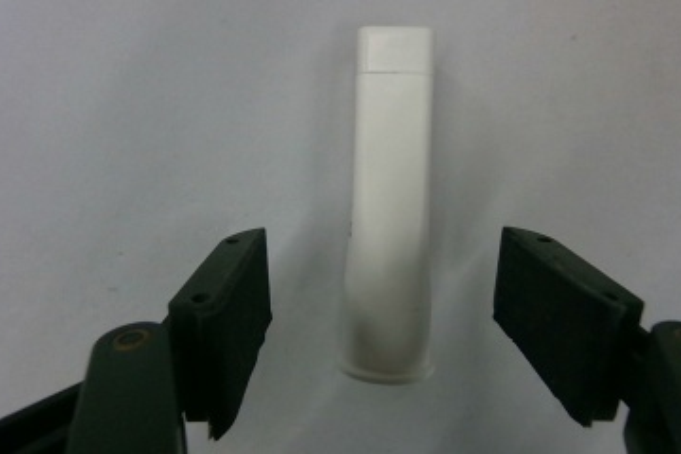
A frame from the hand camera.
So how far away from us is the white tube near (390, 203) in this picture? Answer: 11 centimeters
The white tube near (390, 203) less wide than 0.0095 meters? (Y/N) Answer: N
